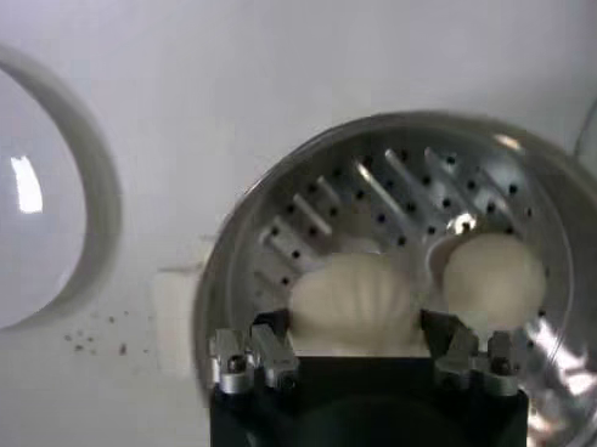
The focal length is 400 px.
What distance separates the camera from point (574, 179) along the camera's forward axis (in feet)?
0.748

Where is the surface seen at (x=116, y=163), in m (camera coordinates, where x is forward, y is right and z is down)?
(0.472, -0.202, -0.067)

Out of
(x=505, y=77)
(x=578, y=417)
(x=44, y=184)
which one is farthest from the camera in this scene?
(x=44, y=184)

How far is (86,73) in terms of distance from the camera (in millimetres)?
452

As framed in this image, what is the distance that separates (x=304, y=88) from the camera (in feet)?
1.437

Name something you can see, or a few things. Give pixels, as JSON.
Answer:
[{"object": "steamed baozi", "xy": [353, 304]}]

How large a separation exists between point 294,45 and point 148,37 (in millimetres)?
153

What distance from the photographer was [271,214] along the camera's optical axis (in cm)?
31.8

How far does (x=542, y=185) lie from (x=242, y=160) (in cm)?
30.3

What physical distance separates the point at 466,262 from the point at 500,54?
0.260m

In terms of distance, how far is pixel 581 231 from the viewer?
0.277 meters

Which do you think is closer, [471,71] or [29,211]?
[471,71]

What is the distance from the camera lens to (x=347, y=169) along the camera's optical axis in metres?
0.305

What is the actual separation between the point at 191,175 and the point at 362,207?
0.235 metres

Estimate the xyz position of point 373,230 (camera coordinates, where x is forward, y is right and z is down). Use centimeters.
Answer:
(31.5, 6.0, 0.5)

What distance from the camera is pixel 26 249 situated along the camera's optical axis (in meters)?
0.494

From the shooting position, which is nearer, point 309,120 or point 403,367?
point 403,367

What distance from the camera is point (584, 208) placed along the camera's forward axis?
0.249 meters
